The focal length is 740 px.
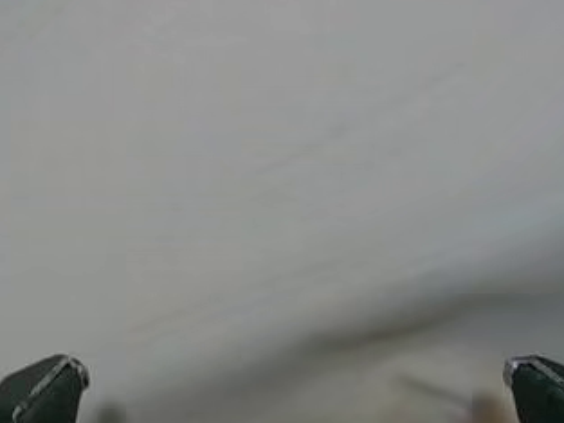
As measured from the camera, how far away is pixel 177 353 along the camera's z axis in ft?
0.452

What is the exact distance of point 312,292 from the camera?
13.5 centimetres

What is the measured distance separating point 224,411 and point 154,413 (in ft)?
0.045

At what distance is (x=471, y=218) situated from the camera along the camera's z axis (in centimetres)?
13.1

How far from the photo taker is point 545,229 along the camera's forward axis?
127 millimetres

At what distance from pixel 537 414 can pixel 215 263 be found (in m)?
0.064

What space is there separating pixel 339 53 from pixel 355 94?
0.039 feet

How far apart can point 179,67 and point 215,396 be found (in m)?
0.076

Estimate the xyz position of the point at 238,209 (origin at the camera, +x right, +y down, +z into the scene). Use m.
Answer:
(-0.009, 0.000, 0.146)

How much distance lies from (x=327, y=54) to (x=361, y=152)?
26 mm

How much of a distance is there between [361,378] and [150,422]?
0.041m

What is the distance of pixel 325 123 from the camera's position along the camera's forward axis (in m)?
0.149

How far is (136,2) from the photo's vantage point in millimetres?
184

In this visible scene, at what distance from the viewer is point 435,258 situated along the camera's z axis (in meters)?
0.131

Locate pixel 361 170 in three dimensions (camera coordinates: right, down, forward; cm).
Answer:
(1.5, -0.8, 14.1)

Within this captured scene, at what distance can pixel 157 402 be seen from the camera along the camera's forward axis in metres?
0.138

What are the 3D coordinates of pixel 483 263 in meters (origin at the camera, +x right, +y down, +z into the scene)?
(0.035, 0.009, 0.129)

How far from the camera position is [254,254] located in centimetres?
14.0
